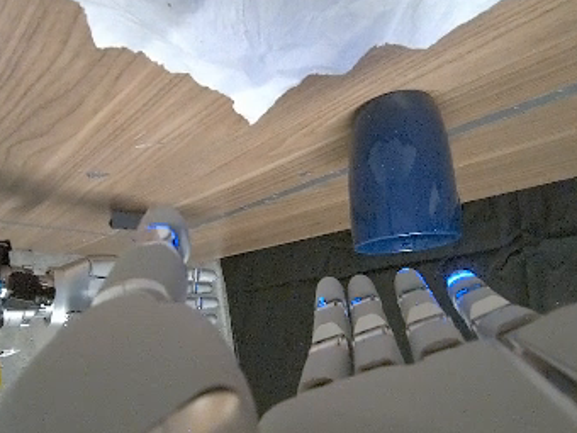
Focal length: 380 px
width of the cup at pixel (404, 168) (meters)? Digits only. 0.077
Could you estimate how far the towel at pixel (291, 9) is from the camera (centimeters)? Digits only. 20.1
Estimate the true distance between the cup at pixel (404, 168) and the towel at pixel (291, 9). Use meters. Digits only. 0.131
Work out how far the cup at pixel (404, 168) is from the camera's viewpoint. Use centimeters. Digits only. 27.9
